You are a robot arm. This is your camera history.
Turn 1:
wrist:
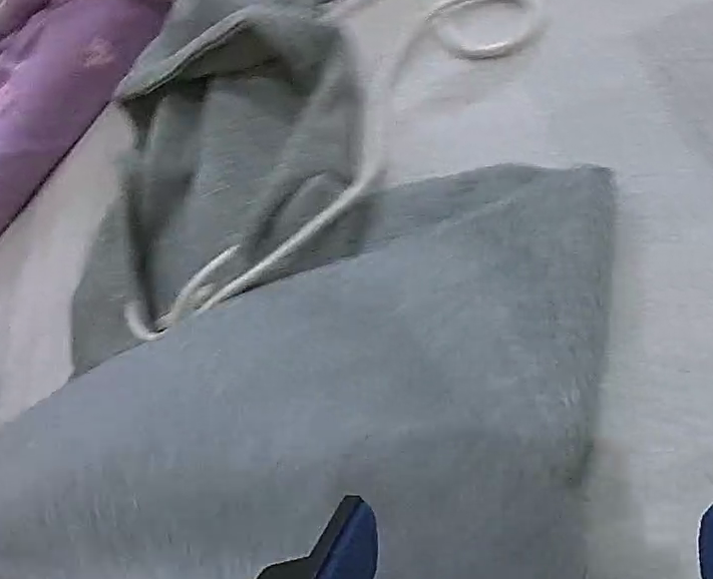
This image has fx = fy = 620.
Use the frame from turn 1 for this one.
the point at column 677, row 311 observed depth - 16.6 cm.
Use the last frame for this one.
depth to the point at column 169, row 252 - 35.4 cm.
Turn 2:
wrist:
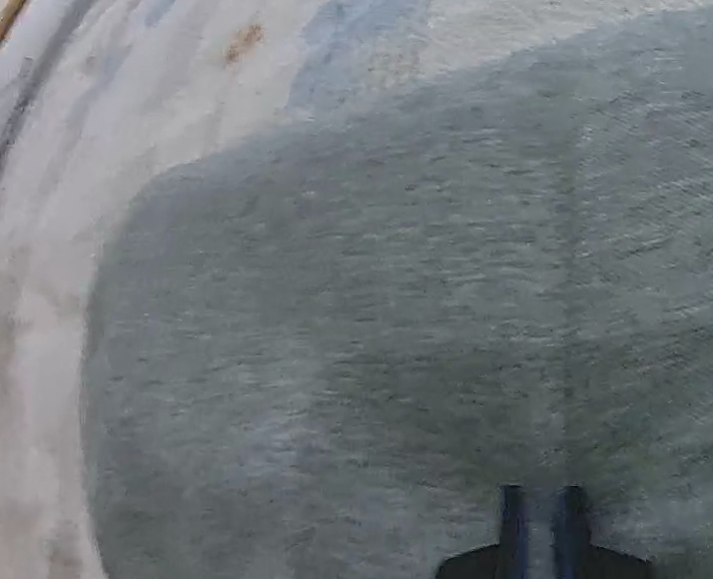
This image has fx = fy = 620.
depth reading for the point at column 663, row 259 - 10.5 cm.
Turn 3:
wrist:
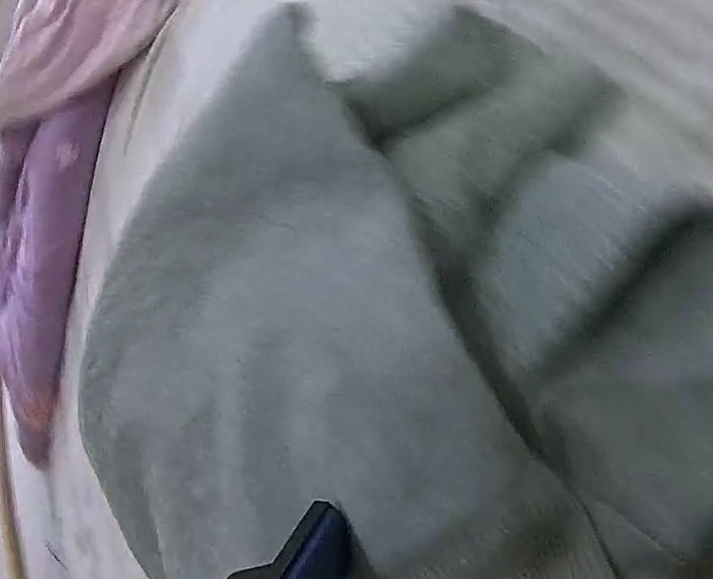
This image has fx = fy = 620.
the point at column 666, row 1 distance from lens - 10.2 cm.
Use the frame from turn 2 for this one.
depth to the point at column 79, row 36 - 76.5 cm.
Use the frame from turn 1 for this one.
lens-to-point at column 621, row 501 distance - 15.5 cm.
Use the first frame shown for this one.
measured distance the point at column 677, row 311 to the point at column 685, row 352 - 1.4 cm.
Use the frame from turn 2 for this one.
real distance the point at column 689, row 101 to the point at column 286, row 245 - 10.4 cm.
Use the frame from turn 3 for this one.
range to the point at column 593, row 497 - 11.1 cm.
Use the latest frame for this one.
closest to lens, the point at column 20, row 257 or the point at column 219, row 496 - The point at column 219, row 496.
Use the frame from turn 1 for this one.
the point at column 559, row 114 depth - 22.7 cm.
